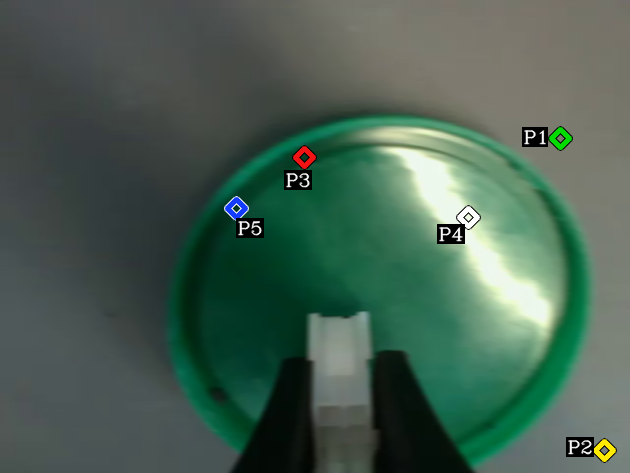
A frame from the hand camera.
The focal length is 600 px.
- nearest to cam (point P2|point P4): point P4
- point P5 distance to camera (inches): 4.8
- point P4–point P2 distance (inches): 2.7
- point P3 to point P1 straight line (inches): 1.9
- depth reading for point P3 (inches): 4.6
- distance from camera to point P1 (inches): 4.6
